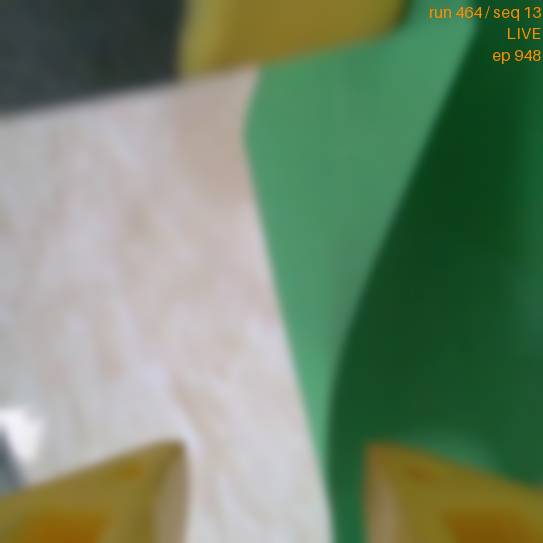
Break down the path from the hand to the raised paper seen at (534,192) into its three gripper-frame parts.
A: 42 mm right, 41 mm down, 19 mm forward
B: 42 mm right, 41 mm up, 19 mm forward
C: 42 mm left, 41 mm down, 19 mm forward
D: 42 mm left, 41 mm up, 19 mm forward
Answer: B
